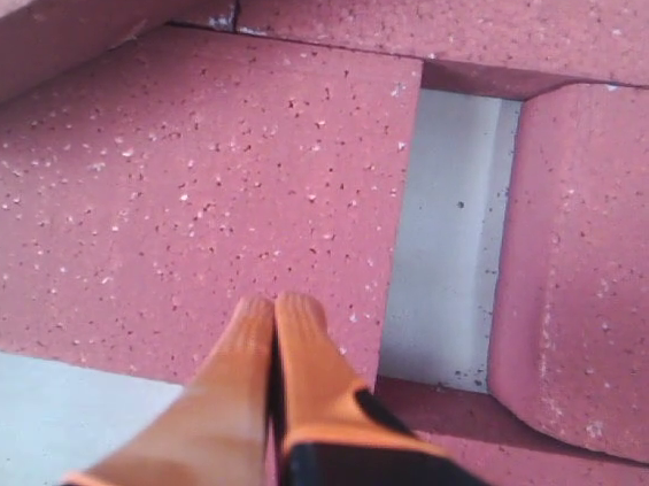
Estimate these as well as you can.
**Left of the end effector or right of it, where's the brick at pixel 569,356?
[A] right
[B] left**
[A] right

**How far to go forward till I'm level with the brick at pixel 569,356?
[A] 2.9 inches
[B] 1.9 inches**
[B] 1.9 inches

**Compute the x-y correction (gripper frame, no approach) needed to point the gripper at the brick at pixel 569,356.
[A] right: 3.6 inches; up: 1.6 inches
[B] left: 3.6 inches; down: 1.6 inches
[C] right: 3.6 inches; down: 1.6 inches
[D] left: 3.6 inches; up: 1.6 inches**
[C] right: 3.6 inches; down: 1.6 inches

